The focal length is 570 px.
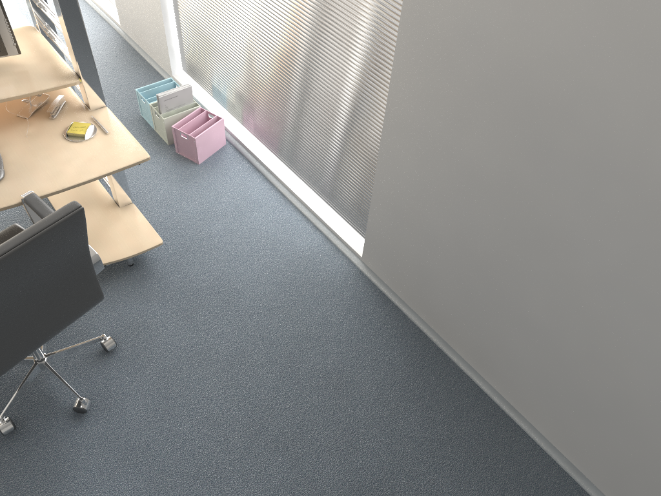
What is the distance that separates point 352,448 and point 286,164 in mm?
1659

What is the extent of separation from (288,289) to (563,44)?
1.72 metres

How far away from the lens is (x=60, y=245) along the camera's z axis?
173cm

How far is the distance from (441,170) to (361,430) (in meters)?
1.11

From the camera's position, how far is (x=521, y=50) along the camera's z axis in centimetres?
165

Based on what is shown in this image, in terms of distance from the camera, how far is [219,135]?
3.45m

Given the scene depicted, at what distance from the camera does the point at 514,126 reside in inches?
70.7

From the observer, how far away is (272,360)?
8.43 feet

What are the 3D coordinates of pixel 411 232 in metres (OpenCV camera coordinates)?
(0.35, -0.07, 2.49)

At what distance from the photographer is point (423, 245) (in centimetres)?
246

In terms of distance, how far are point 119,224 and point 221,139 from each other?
2.99 feet

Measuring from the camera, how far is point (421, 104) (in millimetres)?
2087

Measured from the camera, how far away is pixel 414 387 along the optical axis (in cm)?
253

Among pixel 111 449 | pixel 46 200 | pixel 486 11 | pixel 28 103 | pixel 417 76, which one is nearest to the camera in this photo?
pixel 486 11

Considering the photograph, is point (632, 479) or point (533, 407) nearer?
point (632, 479)

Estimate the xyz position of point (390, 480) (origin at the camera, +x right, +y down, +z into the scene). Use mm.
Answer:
(237, 913, 2251)

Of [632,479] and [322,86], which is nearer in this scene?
[632,479]

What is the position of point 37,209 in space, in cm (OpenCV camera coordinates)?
(-104, -14, 204)

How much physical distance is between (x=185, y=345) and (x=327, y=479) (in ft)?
2.85

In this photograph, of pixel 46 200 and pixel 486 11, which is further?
pixel 46 200

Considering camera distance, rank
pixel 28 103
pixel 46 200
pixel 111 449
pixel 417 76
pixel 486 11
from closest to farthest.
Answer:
pixel 486 11 < pixel 417 76 < pixel 111 449 < pixel 28 103 < pixel 46 200

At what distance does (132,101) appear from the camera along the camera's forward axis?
149 inches

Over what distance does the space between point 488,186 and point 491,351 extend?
783 mm
